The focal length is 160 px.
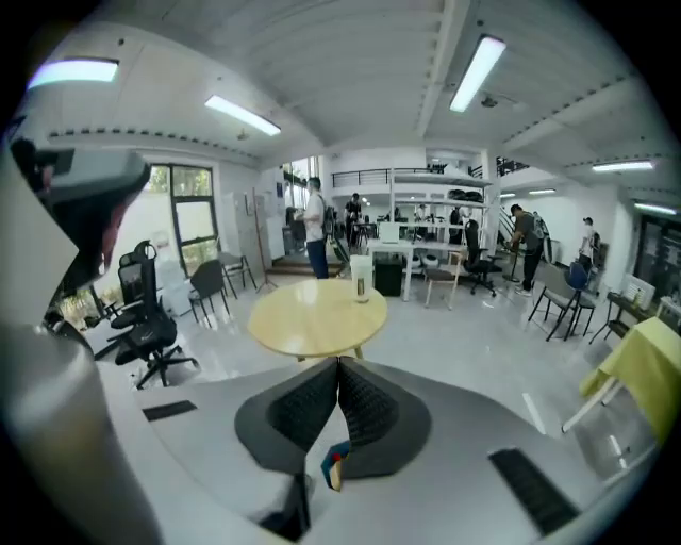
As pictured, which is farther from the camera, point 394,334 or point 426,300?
point 426,300

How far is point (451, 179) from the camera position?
7.482 ft

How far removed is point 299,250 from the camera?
5208 mm

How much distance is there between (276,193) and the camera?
4.319 meters

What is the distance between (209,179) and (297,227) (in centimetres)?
261.2

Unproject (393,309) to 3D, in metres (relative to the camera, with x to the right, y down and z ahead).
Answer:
(0.712, 0.442, 2.003)

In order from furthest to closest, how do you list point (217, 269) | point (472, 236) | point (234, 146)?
1. point (234, 146)
2. point (472, 236)
3. point (217, 269)

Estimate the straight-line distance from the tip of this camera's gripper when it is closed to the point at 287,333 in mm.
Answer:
495

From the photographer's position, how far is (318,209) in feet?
6.808

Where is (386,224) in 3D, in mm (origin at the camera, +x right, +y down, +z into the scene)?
(645, -685, 2035)

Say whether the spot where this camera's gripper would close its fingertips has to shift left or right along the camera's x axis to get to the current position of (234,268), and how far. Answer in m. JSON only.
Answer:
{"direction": "left", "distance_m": 1.858}

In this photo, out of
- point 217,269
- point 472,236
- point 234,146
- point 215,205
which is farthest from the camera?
point 215,205

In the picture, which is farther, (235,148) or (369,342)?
(235,148)

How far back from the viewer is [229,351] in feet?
4.377

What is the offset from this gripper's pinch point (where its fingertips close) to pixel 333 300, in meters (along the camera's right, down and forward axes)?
(-0.016, 0.068, 0.645)

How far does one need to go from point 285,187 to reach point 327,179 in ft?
8.226

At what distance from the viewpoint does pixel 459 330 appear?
4.735 feet

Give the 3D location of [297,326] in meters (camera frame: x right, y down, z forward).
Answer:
(-0.156, 0.194, 0.584)

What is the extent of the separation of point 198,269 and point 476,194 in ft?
14.221

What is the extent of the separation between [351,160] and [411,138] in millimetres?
4204

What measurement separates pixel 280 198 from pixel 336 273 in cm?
314.8

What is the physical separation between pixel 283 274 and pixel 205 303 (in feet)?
6.055

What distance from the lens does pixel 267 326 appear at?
1.906ft

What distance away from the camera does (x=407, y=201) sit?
255.8 centimetres

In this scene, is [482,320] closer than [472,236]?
Yes

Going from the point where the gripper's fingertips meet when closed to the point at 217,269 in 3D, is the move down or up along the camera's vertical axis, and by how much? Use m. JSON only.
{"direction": "up", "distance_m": 0.122}

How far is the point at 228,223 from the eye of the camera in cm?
290.2
